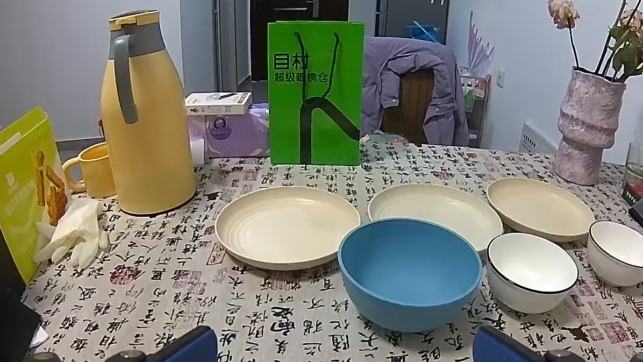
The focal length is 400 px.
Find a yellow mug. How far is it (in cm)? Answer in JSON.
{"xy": [95, 167], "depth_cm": 61.6}
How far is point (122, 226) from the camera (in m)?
0.568
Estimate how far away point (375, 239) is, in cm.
47.0
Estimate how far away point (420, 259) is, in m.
0.474
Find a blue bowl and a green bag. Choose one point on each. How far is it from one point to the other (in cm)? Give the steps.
Blue bowl: pixel (408, 274), depth ≈ 47.2 cm
Green bag: pixel (316, 58), depth ≈ 67.7 cm
Difference in the image plane ≈ 38.3 cm
Depth difference = 67.7 - 47.2 = 20.5 cm
Straight-line distance = √(difference in the image plane² + depth difference²) = √(38.3² + 20.5²) = 43.4 cm
